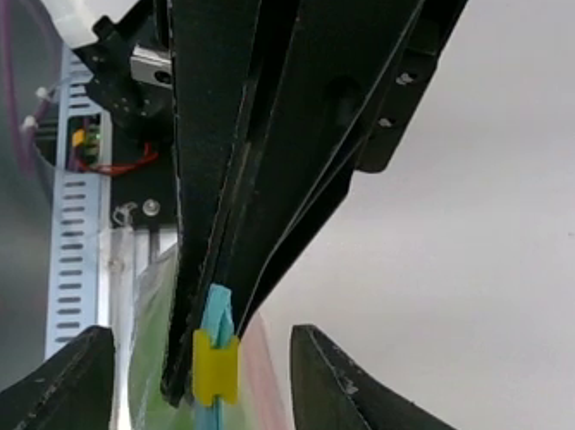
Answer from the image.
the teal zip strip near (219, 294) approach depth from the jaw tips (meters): 0.008
